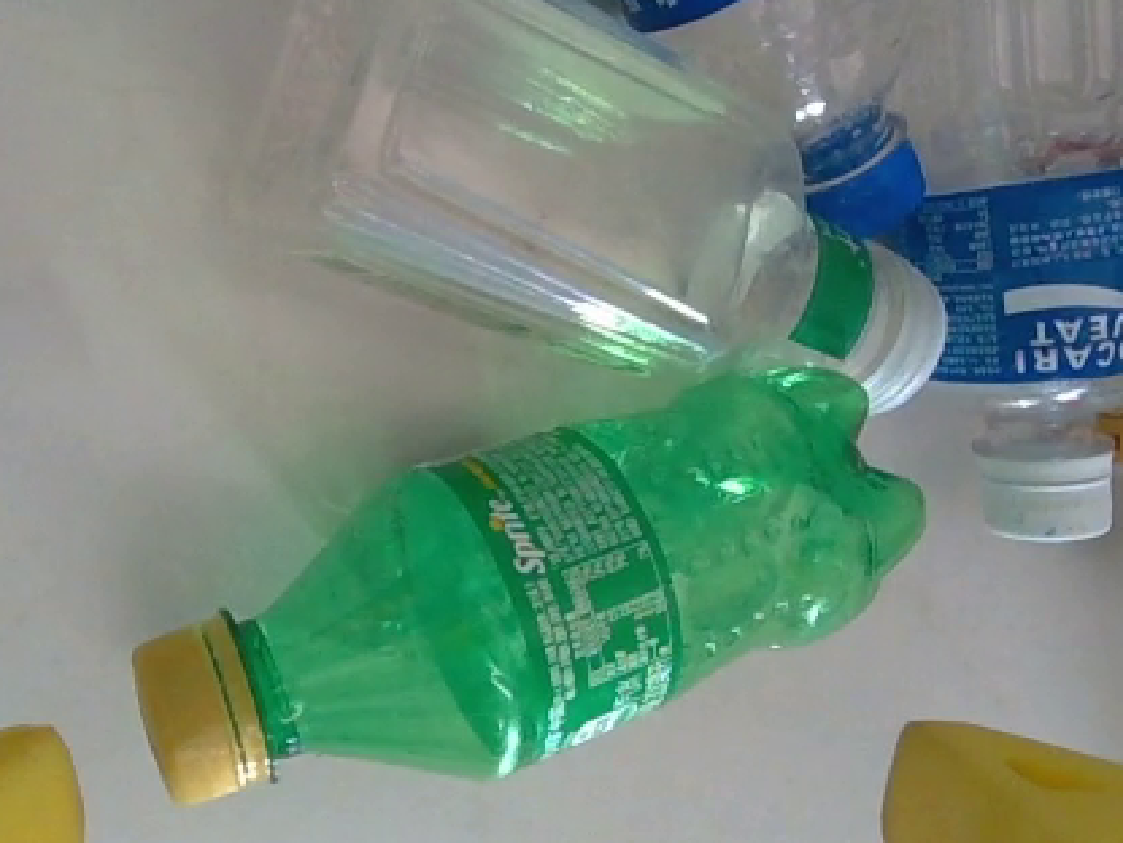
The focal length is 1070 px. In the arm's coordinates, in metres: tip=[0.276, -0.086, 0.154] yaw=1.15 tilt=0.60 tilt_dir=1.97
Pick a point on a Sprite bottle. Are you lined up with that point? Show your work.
Sprite bottle: at (543, 617)
Spot straight below the gripper: (197, 544)
Offset right in the image ≈ 0.047 m
Offset up in the image ≈ -0.006 m
Image right, in the arm's axes = (cos(yaw), sin(yaw)) = (cos(1.15), sin(1.15)) = (0.408, 0.913)
Image up, in the arm's axes = (-sin(yaw), cos(yaw)) = (-0.913, 0.408)
Move = offset right × image right + offset up × image up = 0.047 × (0.408, 0.913) + (-0.006) × (-0.913, 0.408) = (0.025, 0.040) m
Target = tip + move = (0.276, -0.086) + (0.025, 0.040) = (0.301, -0.046) m
Length of the move = √(0.025² + 0.040²) = 0.047 m
Lined up (within 0.02 m)? 0.047 ≥ 0.02, so no
